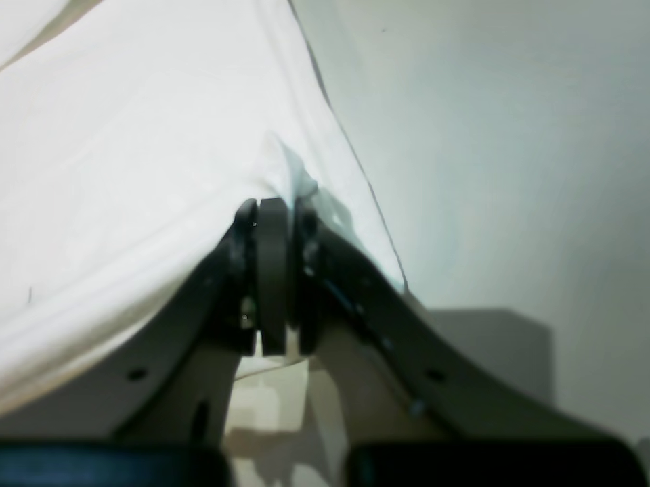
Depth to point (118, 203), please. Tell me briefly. Estimated at 0.19 m.
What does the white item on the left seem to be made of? It seems to be made of fabric.
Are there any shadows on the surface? Yes, near the lower right.
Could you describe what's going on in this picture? A dark gripper reaches in from the bottom of the view, its jaws closed at a piece of white material. The material spreads across the left side, over a plain, pale grey-green surface. Shadows fall on the surface toward the lower right.
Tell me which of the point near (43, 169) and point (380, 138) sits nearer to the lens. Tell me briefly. Point (380, 138), by the look of it.
